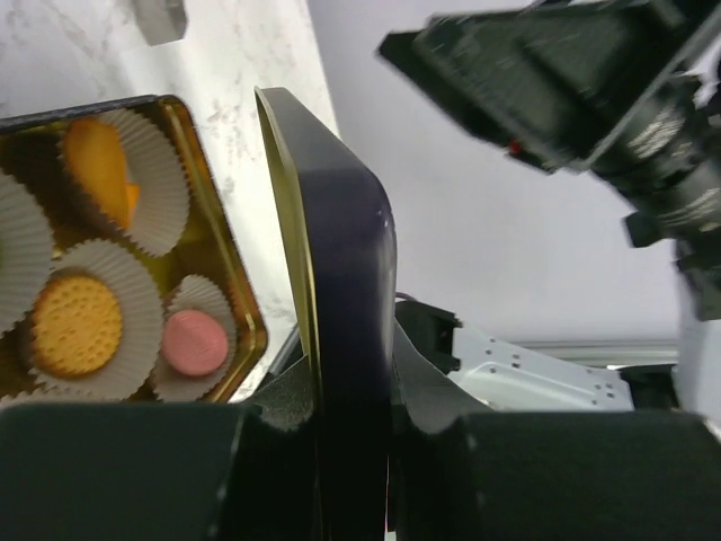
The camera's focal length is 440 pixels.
What's the distance between the surface at x=5, y=245 and the surface at x=331, y=78? 0.512 metres
Please determine how far apart the surface at x=417, y=201 and the surface at x=649, y=395 are. 0.398 metres
The surface at x=417, y=201 or the surface at x=20, y=259, which one's closer? the surface at x=20, y=259
